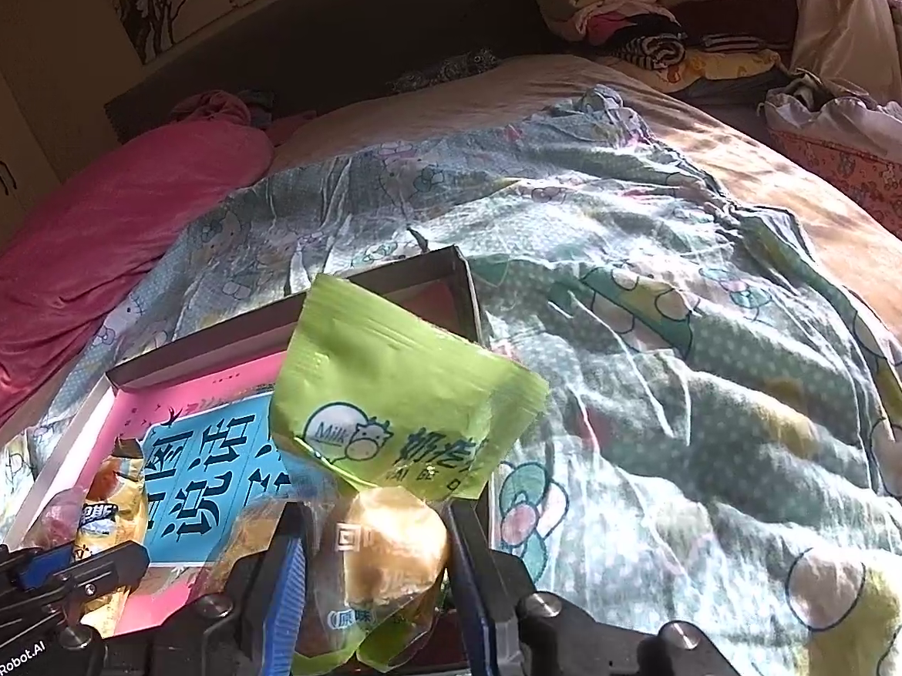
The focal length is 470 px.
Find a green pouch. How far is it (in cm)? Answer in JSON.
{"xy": [392, 401], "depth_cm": 10.1}
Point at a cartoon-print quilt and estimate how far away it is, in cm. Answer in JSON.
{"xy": [738, 460], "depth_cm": 13.8}
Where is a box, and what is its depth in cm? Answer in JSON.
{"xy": [233, 359], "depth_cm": 32.8}
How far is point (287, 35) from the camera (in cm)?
160.4
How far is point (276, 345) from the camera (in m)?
0.317
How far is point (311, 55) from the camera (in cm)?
164.4
